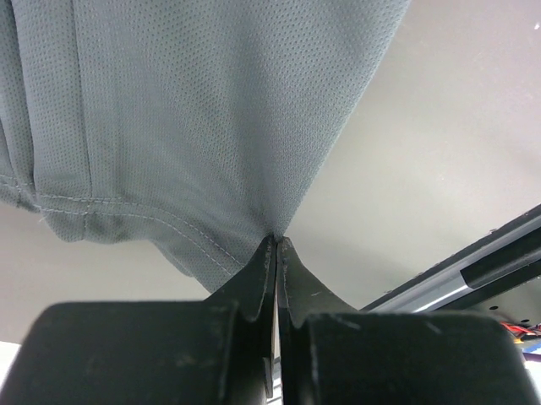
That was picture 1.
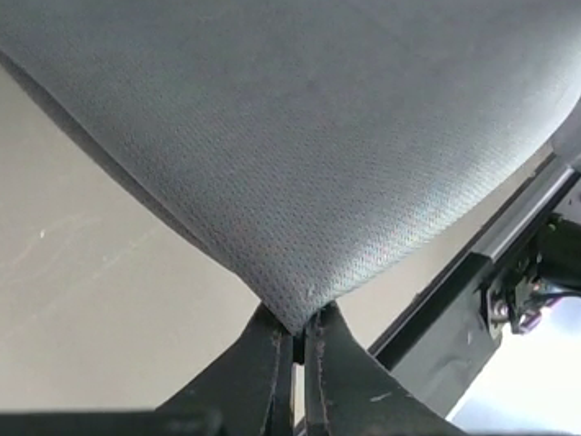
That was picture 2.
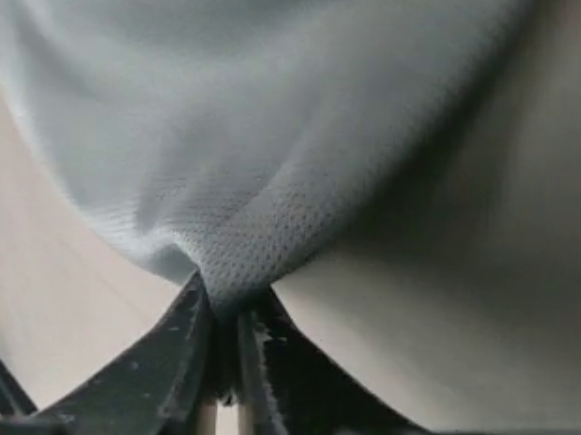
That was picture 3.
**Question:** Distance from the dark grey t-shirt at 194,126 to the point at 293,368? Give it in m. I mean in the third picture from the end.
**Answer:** About 0.099m

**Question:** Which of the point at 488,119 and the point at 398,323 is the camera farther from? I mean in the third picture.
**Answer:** The point at 398,323

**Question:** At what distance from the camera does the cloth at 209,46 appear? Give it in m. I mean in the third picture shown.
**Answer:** About 0.133m

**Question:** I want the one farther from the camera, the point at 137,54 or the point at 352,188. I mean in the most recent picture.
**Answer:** The point at 137,54

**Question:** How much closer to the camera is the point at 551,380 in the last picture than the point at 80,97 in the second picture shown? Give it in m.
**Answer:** 0.034m

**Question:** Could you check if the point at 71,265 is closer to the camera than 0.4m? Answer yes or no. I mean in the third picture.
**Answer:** Yes

